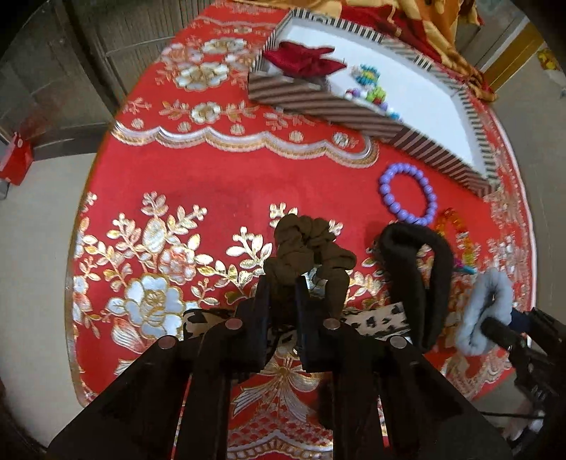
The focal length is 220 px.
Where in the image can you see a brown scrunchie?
(307,247)

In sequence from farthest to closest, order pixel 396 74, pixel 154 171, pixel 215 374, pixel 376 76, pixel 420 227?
1. pixel 396 74
2. pixel 376 76
3. pixel 154 171
4. pixel 420 227
5. pixel 215 374

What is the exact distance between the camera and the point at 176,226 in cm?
15.0

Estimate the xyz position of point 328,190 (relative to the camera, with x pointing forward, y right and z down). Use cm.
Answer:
(17.2, 3.9, -3.3)

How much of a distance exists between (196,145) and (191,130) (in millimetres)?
19

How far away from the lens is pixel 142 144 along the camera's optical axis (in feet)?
0.512

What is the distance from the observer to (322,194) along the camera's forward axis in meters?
0.170

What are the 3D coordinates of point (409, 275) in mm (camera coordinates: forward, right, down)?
(134, 92, 32)

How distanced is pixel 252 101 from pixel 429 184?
0.666ft

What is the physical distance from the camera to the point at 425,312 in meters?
0.126

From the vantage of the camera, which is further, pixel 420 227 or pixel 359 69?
pixel 359 69

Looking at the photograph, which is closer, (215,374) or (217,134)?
(215,374)

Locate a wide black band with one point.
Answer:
(417, 268)

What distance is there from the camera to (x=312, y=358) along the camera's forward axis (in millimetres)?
67

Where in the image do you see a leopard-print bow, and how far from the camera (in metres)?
(374, 314), 0.134 metres

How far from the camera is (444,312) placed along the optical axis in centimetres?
11.8

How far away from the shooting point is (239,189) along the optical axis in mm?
162

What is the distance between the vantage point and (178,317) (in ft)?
0.445

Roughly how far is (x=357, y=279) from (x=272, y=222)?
0.257ft

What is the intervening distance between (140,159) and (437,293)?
25.9cm
